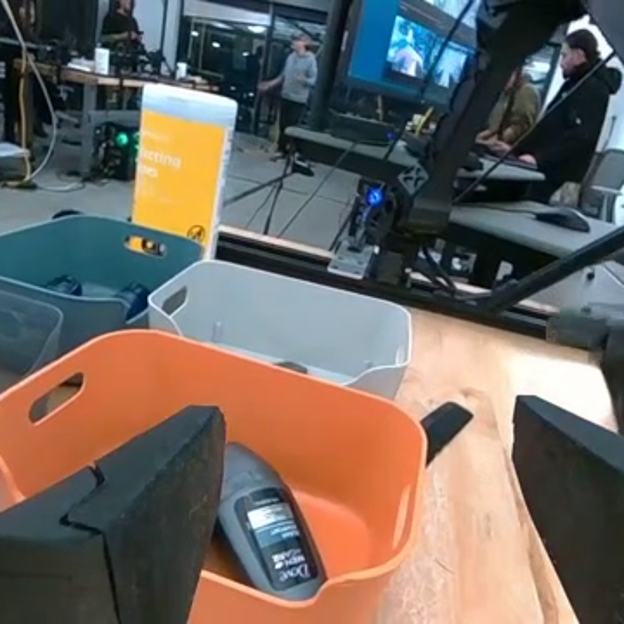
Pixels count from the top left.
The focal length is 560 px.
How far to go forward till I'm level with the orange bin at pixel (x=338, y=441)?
20.5 cm along the approach axis.

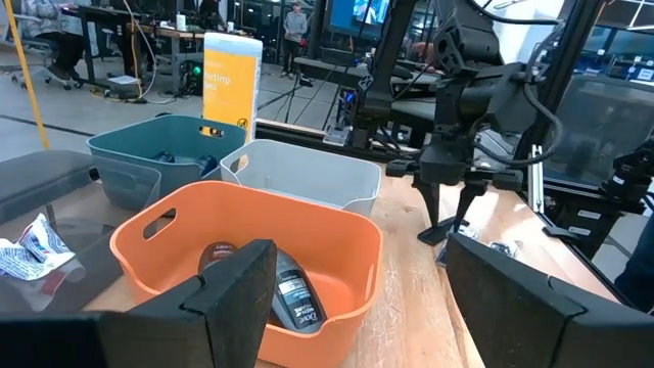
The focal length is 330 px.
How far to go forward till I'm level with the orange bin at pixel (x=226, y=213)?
22.7 cm along the approach axis.

